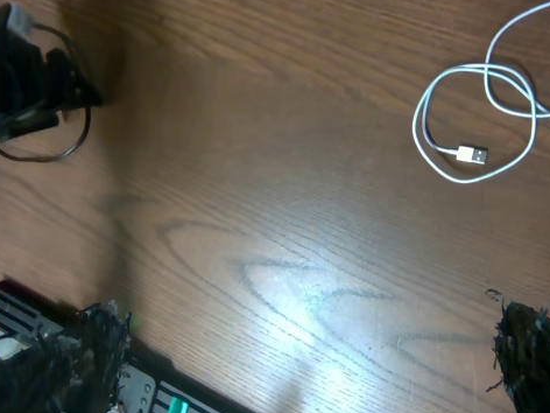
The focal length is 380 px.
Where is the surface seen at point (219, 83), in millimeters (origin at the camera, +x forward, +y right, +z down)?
(441, -63, -142)

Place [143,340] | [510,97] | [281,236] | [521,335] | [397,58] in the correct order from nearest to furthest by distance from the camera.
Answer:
[521,335]
[510,97]
[397,58]
[281,236]
[143,340]

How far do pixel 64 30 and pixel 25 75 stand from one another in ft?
0.500

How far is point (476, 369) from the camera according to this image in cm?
36.4

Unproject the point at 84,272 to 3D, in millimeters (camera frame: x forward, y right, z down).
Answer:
(533, -259, 90)

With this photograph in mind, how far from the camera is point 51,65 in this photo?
42.4 cm

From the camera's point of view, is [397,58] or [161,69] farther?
[161,69]

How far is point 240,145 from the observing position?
43.8 centimetres

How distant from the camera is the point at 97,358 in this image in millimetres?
91

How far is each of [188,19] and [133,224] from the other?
261 millimetres

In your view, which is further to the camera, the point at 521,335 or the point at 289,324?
the point at 289,324

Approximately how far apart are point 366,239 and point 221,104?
0.225 metres

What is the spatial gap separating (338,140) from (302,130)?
0.137 feet

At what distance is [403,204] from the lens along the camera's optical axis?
0.379 meters

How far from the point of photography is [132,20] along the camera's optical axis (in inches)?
18.80

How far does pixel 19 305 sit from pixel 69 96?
0.315 m

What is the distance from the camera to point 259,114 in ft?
1.401

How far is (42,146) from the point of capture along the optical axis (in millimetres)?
543

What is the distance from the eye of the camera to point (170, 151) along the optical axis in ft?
1.544

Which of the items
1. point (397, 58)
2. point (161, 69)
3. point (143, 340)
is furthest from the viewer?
point (143, 340)

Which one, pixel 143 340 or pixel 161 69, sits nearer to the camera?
pixel 161 69

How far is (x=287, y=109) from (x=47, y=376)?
0.371m

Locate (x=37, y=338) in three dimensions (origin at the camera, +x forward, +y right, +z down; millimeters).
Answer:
(532, -320, 179)
